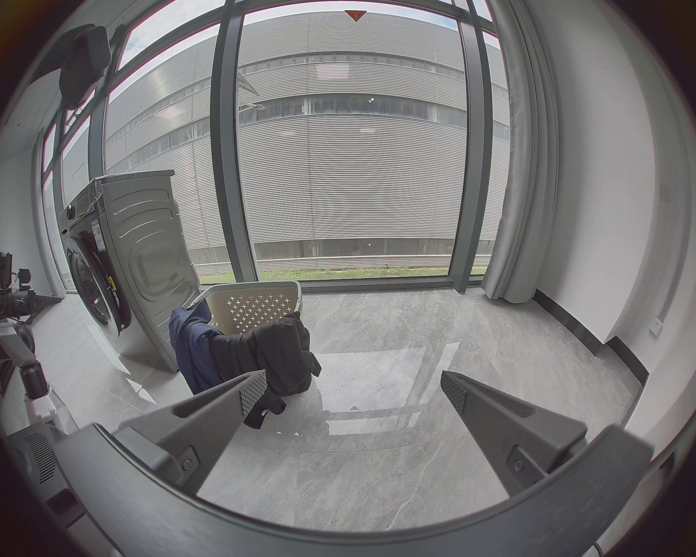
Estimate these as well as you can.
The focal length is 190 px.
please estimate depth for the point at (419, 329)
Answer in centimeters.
92.0 cm

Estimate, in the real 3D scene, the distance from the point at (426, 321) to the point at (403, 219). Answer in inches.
25.2 in

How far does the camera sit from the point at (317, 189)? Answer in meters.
1.047 m

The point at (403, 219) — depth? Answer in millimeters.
1156 mm

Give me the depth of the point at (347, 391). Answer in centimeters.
63.0 cm

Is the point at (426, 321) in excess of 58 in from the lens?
no

